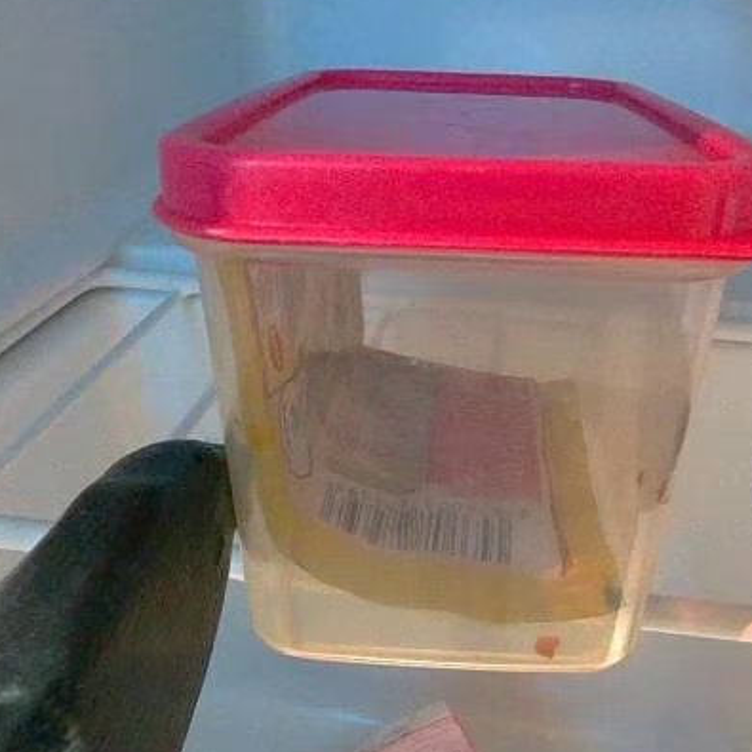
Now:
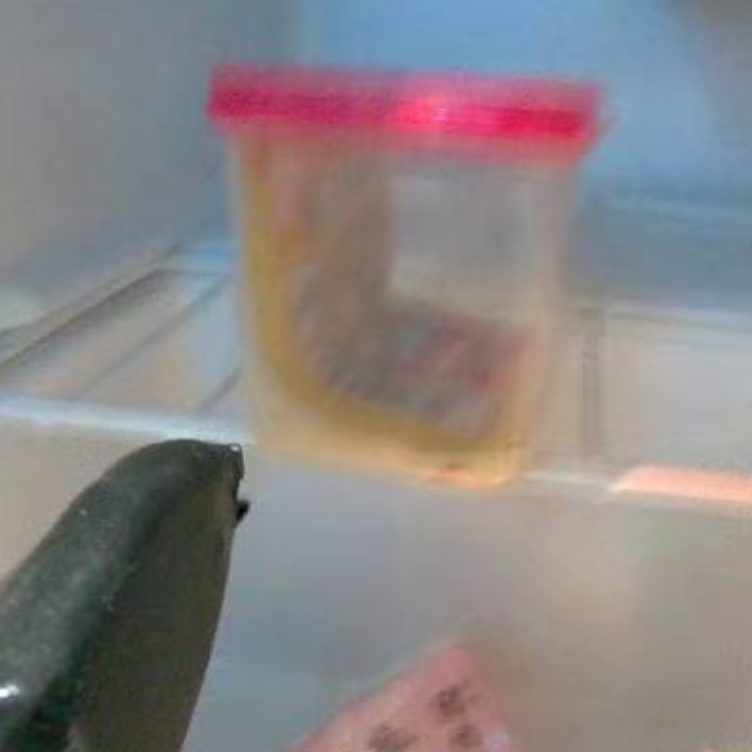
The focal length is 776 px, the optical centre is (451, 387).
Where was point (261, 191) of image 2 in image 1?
moved
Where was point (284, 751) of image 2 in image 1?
out of view
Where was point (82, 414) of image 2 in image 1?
out of view
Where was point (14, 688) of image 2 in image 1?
on the gripper
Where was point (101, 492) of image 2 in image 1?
on the gripper
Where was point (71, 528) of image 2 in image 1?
on the gripper
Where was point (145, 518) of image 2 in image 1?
on the gripper
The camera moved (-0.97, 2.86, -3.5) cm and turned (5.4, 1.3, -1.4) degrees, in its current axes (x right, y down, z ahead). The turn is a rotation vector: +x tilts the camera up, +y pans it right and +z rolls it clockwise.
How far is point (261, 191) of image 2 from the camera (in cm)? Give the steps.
Same point in image 1: it moved, so can't triangulate
Depth: about 13.4 cm
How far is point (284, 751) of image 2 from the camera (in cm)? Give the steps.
Same point in image 1: out of view, so can't triangulate
Depth: about 24.8 cm
